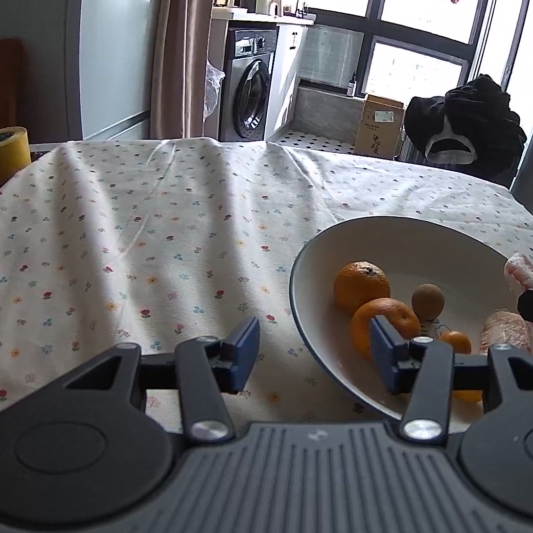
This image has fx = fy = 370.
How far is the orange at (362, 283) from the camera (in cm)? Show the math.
Real size ≈ 3.8 cm
Edges: (334, 297), (384, 273)
Apparent size = √((384 - 334)² + (297 - 273)²) = 55 px
Distance from the camera = focal length × real size / apparent size = 370 × 3.8 / 55 = 25.6 cm
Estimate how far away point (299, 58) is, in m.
2.558
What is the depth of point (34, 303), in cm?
20.2
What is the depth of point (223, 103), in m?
1.570
